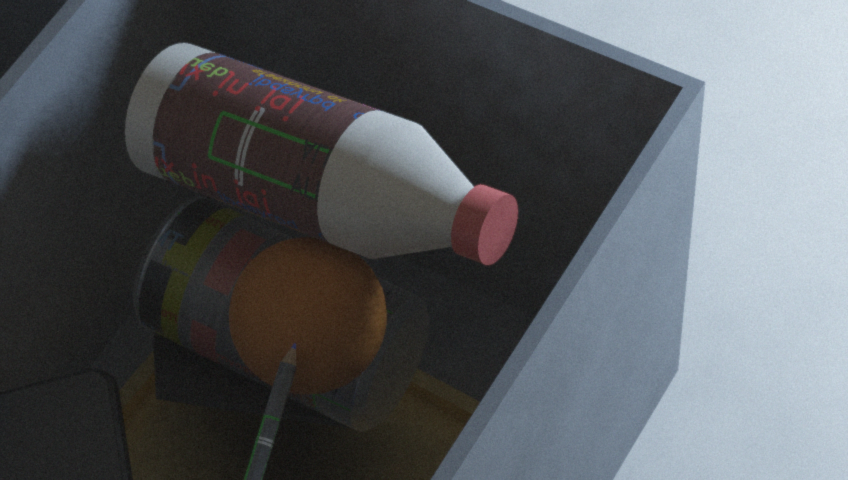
The spot at pixel [93, 283] has a depth from the camera of 114.2 cm.
The distance between the lens and the spot at pixel [53, 136] is 104.9 cm.
The range from the camera to the bottle at [308, 159] is 97.7 cm.
The straight-line distance between the bottle at [308, 159] and the spot at pixel [662, 383] is 25.5 cm.
The photo places the spot at pixel [662, 383] at a depth of 114.6 cm.
The spot at pixel [628, 429] appears at a camera distance of 111.9 cm.
Seen from the camera, of the spot at pixel [374, 269] and the ball at [308, 314] the further one is the spot at pixel [374, 269].
